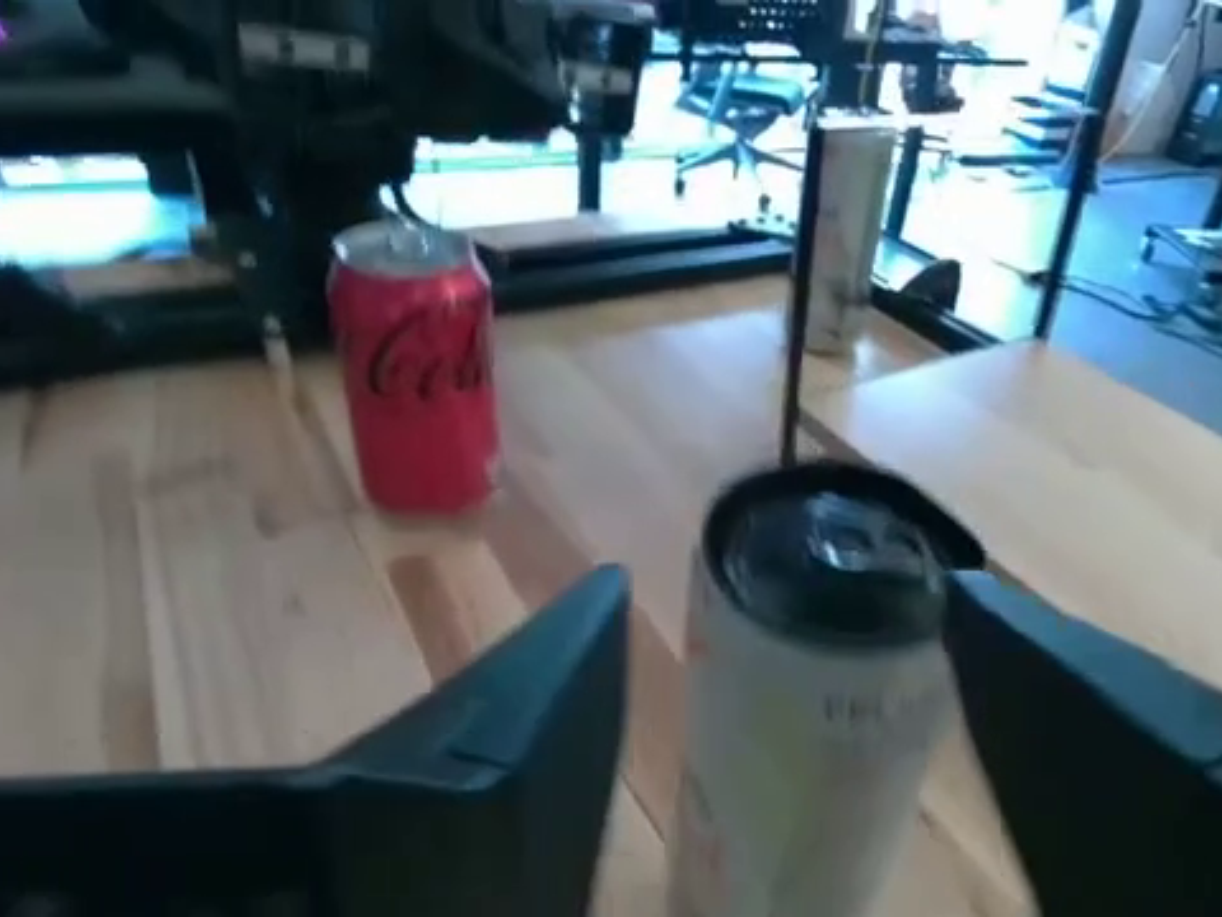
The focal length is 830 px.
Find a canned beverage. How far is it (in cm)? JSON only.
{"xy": [413, 306], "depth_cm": 32.8}
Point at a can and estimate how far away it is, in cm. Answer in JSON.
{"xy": [821, 676], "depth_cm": 13.5}
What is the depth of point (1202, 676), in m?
0.294
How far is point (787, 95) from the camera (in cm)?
360.7
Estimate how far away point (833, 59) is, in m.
2.468
